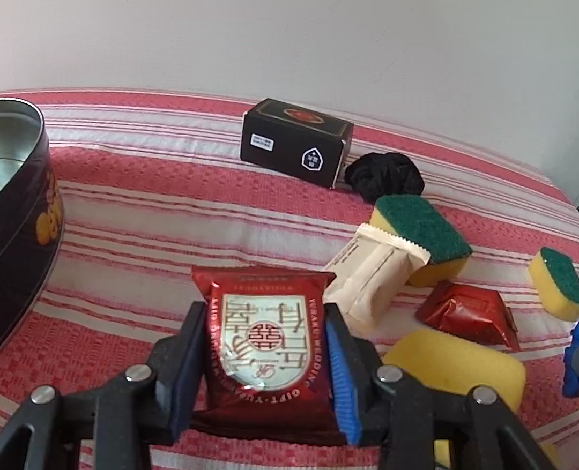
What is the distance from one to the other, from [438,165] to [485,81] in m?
0.20

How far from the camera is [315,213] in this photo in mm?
247

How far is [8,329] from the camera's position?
11.6 cm

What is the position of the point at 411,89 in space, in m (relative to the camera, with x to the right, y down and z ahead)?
(0.184, -0.213, 0.427)

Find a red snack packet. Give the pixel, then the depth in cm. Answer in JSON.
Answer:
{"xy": [265, 340], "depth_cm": 10.0}

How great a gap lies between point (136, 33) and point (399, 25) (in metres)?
0.36

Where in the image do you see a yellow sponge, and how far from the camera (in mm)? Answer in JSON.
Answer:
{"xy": [455, 366], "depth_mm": 125}

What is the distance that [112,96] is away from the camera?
1.179ft

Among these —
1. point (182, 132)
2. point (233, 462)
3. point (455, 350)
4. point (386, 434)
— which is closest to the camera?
point (386, 434)

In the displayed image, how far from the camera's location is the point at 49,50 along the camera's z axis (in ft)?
1.08

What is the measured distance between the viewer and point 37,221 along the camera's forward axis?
0.14 metres

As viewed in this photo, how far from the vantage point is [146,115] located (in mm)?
325

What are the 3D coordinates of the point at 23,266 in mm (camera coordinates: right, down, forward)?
(-134, 17, 126)

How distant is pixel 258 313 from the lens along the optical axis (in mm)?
106

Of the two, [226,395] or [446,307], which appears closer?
[226,395]

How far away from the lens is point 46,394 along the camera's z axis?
6.0cm

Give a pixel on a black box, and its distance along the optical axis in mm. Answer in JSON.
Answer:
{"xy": [295, 149], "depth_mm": 260}

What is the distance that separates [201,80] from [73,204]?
0.28 metres

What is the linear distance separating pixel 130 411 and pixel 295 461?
3.43 inches

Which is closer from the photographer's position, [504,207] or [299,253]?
[299,253]

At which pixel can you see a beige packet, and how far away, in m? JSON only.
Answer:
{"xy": [375, 278], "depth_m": 0.174}
